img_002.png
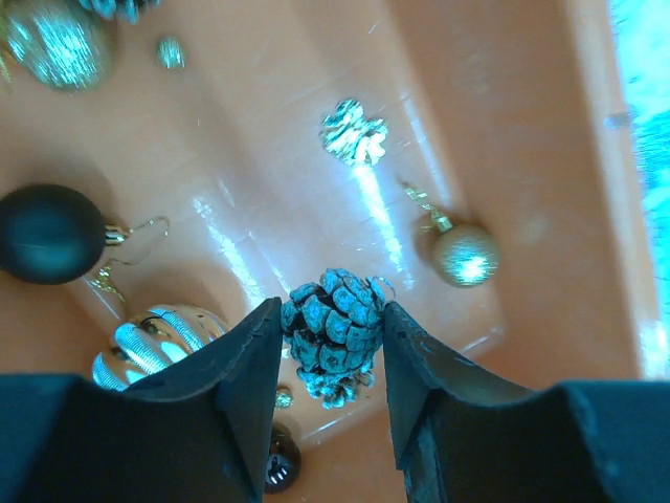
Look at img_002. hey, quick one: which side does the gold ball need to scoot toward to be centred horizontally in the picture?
Left.

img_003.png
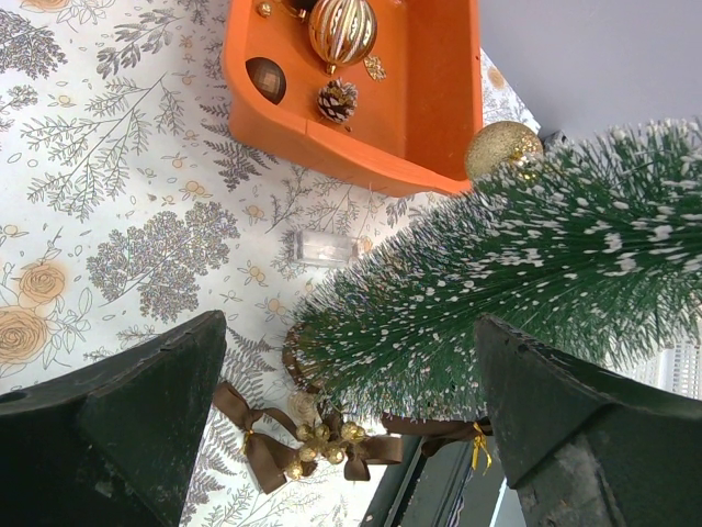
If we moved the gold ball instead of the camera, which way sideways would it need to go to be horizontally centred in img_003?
Left.

